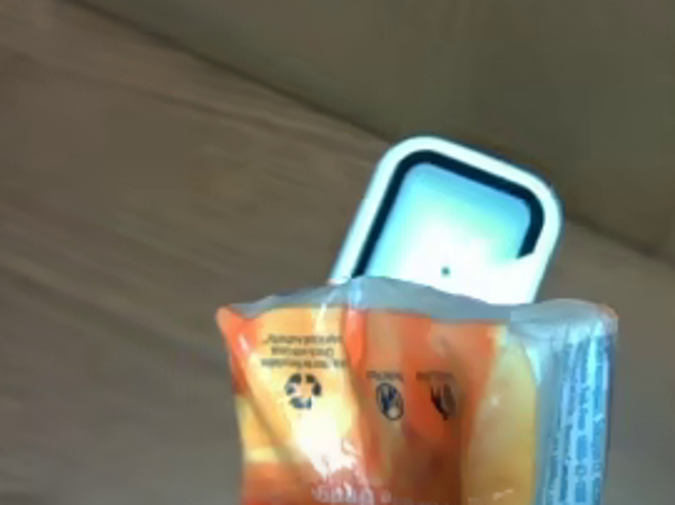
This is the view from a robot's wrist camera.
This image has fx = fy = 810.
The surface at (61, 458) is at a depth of 39.5 cm.
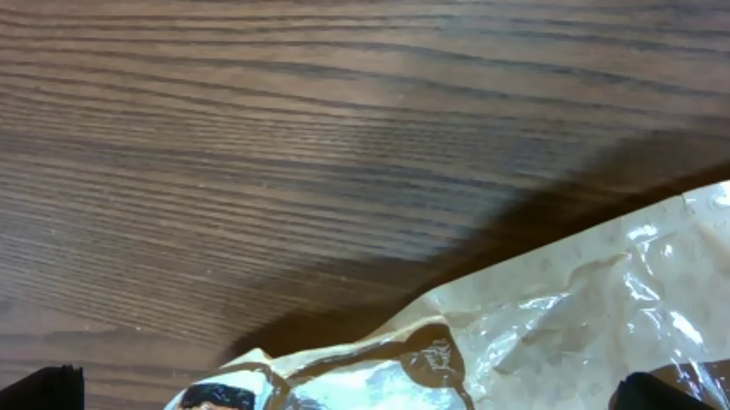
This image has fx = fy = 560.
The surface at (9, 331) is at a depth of 29.2 cm.
